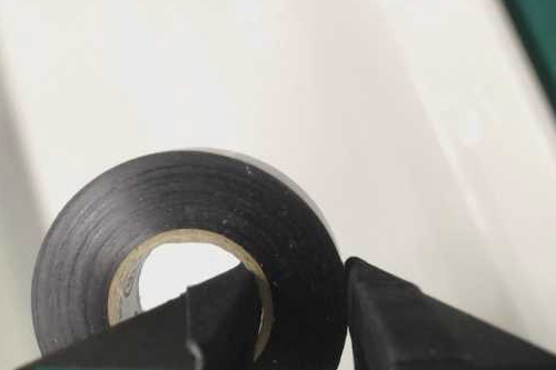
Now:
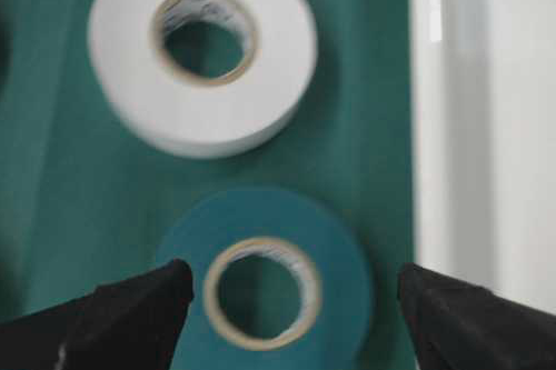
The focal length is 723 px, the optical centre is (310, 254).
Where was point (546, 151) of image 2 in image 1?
[75, 121]
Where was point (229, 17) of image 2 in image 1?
out of view
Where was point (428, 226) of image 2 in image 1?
out of view
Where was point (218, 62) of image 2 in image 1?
out of view
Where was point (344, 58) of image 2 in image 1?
out of view
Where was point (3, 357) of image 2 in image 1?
on the gripper
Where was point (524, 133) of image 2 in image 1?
[47, 114]
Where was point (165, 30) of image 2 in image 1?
out of view
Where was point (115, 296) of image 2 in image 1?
on the gripper
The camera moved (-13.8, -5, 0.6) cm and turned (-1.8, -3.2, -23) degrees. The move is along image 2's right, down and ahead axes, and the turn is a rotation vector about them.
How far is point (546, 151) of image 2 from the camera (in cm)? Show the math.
In image 1: (75, 121)
Lens distortion: small
Without the rotation = (75, 121) rotated by (1.8, 3.2, 23) degrees = (190, 27)
Shift in x = 190 − 546 = -356 px
Pixels from centre = 190 − 310 = -120 px
Depth = (focal length × move right − pixels from centre × move ahead) ÷ shift = (723 × (-13.8) − (-120) × 0.6) ÷ (-356) = (-9977.4 − (-72)) ÷ (-356) = -9905.4 ÷ (-356) = 27.8 cm
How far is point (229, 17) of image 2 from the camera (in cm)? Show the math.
In image 1: out of view, so can't triangulate
Depth ≈ 26.2 cm
